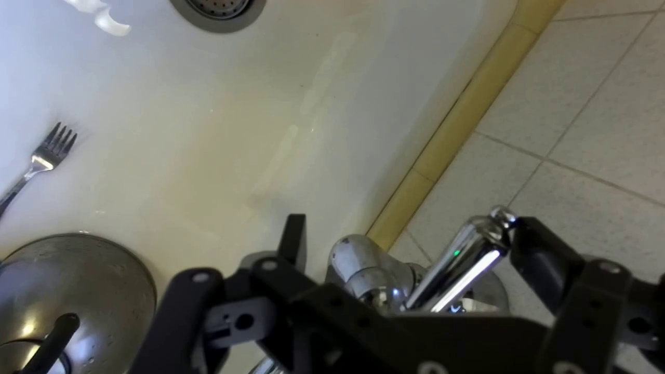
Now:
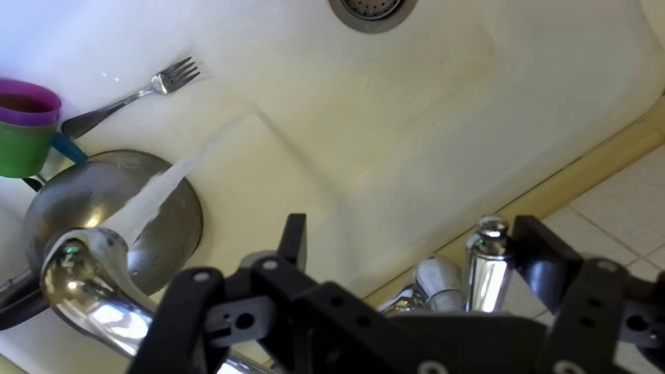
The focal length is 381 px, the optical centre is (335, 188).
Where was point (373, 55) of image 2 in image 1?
[247, 51]
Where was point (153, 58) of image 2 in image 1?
[22, 137]
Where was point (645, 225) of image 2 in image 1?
[540, 126]
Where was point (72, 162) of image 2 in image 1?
out of view
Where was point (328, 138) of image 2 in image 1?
[239, 150]
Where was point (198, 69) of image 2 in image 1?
[74, 132]
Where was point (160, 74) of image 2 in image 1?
[37, 151]
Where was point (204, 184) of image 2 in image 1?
[133, 240]
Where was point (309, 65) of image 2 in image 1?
[188, 84]
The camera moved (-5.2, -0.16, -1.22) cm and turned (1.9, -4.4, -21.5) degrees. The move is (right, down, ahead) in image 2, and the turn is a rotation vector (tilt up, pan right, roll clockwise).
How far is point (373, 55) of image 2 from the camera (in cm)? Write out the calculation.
Same point in image 1: (247, 51)
Lens distortion: small
Corrected for the turn = (247, 51) rotated by (-1.9, 4.4, 21.5) degrees = (330, 49)
Disparity in x = 330 - 373 = -43 px
Pixels from centre = 330 - 335 = -5 px
Depth = (focal length * move right - pixels from centre * move ahead) / disparity = (381 * (-5.2) - (-5) * (-1.22)) / (-43) = (-1981.2 - 6.1) / (-43) = -1987.3 / (-43) = 46.2 cm
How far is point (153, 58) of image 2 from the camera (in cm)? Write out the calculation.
Same point in image 1: (22, 137)
Lens distortion: small
Corrected for the turn = (22, 137) rotated by (-1.9, 4.4, 21.5) degrees = (105, 53)
Disparity in x = 105 - 153 = -48 px
Pixels from centre = 105 - 335 = -230 px
Depth = (focal length * move right - pixels from centre * move ahead) / disparity = (381 * (-5.2) - (-230) * (-1.22)) / (-48) = (-1981.2 - 280.6) / (-48) = -2261.8 / (-48) = 47.1 cm
